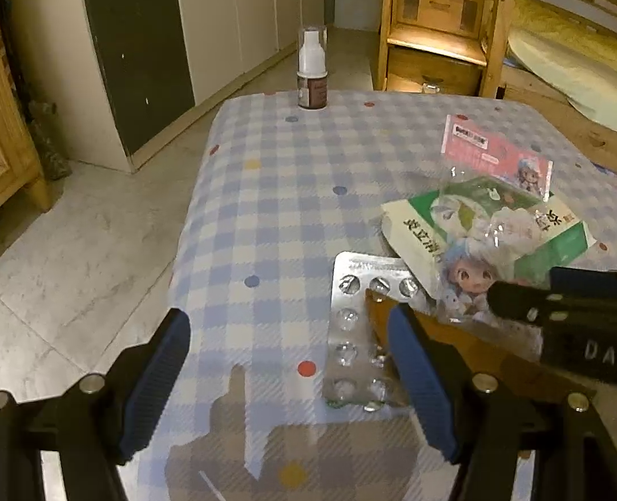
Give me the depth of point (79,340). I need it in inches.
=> The camera is 25 in from point (79,340).
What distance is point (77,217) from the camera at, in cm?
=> Maybe 88 cm.
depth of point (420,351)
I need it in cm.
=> Around 9 cm.
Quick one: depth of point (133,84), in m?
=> It's about 0.87 m away.
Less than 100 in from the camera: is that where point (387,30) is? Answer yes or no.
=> Yes.
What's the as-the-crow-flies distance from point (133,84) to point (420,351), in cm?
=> Roughly 109 cm.
